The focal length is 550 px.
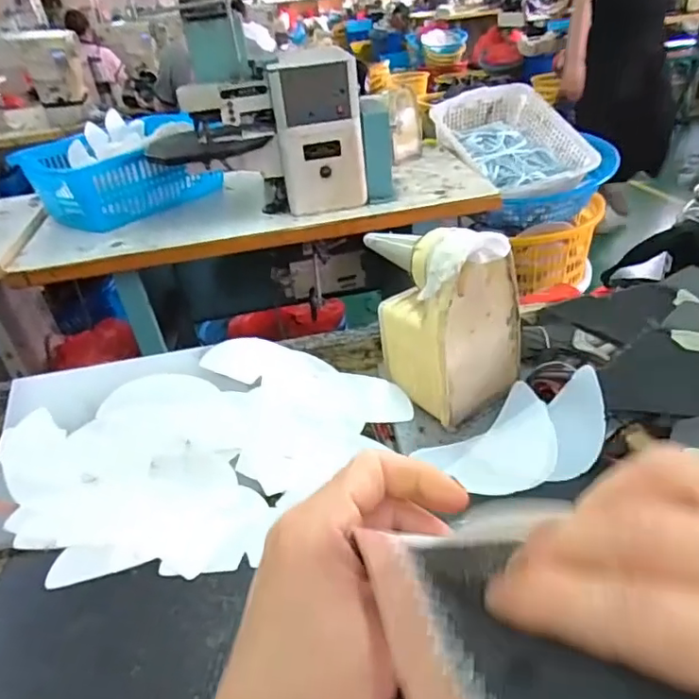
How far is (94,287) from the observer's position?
1.830 metres

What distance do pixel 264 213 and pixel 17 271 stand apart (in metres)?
0.588

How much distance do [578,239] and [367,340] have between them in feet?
4.031

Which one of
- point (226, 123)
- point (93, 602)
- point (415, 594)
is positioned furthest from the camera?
point (226, 123)

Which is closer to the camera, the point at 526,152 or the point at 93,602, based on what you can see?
the point at 93,602

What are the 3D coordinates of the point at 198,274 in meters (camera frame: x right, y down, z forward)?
(-0.506, -0.252, 1.855)

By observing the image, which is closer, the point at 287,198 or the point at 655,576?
the point at 655,576

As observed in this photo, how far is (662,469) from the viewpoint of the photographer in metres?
0.151

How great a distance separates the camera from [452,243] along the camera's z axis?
53.7 centimetres

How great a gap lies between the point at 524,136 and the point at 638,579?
1.912 m

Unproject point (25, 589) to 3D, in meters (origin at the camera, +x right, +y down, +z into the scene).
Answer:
(-0.292, 0.216, 0.497)

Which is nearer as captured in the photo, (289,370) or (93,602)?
(93,602)

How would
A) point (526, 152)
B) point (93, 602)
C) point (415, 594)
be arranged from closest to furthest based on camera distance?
point (415, 594)
point (93, 602)
point (526, 152)

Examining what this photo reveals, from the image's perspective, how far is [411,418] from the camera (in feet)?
2.072

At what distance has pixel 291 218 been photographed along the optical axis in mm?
1389

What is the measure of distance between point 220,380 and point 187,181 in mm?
1098

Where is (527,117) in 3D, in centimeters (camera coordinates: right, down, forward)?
(61.2, -79.7, 189.9)

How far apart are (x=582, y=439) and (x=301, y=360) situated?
32.9cm

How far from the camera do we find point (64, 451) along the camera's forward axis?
1.997 feet

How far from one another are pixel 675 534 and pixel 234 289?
192.8cm

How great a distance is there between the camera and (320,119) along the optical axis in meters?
1.292

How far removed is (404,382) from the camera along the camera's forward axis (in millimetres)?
641

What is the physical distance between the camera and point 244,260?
1.891 meters
